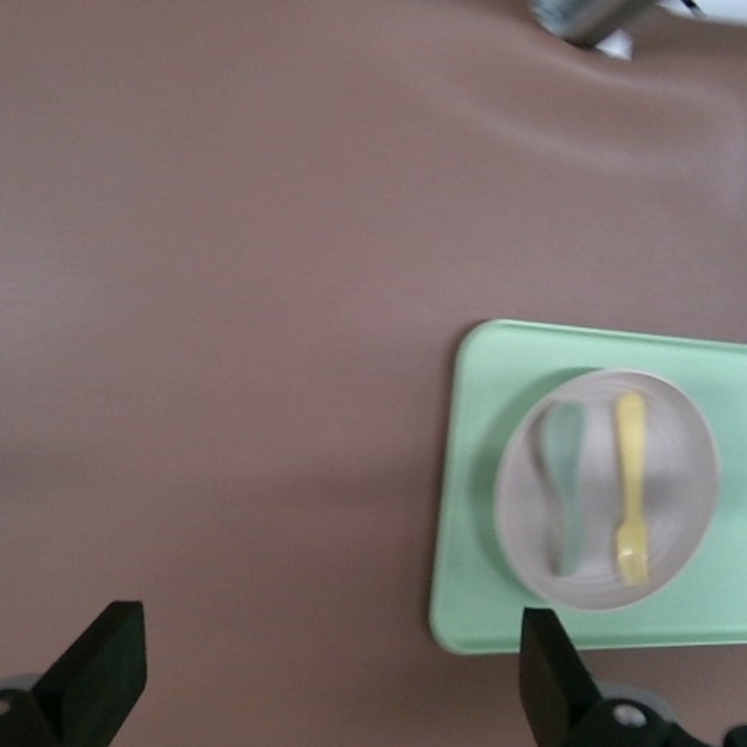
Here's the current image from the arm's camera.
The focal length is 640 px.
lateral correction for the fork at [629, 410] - right
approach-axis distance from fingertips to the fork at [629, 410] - 0.351 meters
